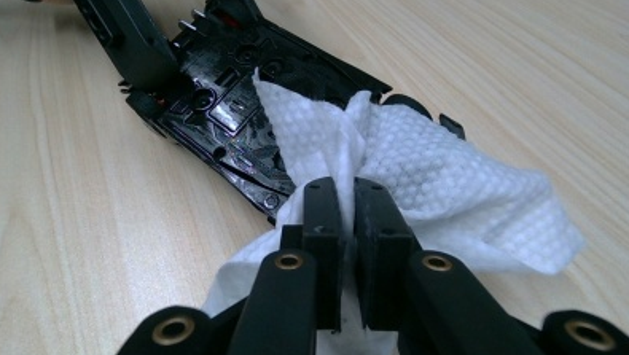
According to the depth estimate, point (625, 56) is 213 mm from the camera.
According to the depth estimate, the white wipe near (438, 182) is 95 mm from the camera.
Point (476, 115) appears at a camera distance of 180 mm.
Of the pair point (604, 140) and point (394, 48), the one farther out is point (394, 48).
